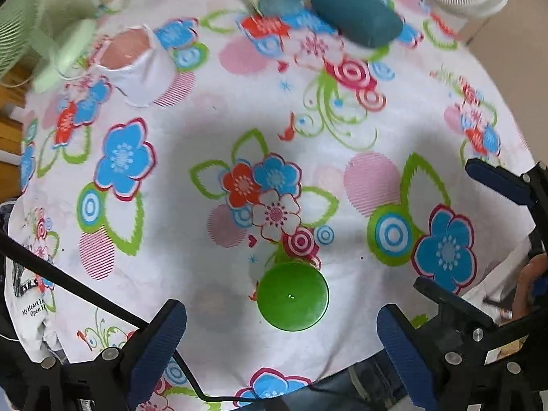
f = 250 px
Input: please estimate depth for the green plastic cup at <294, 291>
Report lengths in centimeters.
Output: 16.3 centimeters.
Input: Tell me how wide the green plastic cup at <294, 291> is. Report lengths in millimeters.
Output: 49 millimeters.
